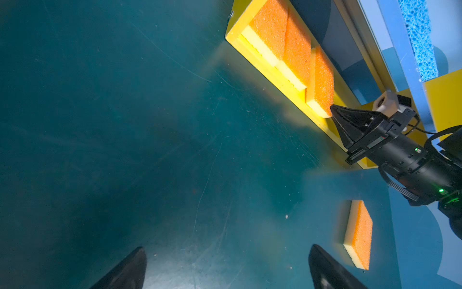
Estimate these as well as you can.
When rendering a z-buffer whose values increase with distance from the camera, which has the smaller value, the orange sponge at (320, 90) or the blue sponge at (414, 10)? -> The blue sponge.
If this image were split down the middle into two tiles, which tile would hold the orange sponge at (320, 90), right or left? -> Right.
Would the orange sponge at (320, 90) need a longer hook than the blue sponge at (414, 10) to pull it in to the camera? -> Yes.
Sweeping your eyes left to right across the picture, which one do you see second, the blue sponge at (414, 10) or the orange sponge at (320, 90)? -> The blue sponge.
